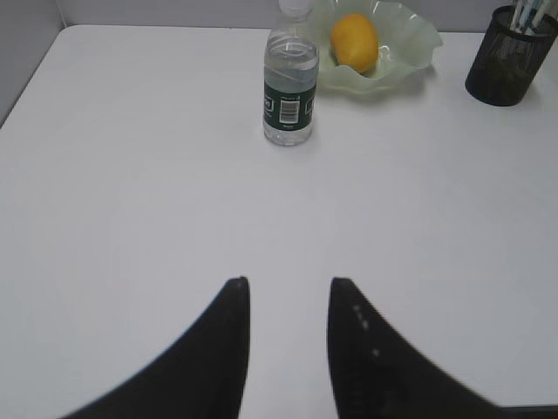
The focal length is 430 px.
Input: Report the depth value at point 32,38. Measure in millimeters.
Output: 586
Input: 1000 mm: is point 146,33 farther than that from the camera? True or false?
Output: false
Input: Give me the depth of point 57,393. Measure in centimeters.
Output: 31.6
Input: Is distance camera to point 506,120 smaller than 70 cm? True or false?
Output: true
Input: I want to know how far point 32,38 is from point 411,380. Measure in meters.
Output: 0.670
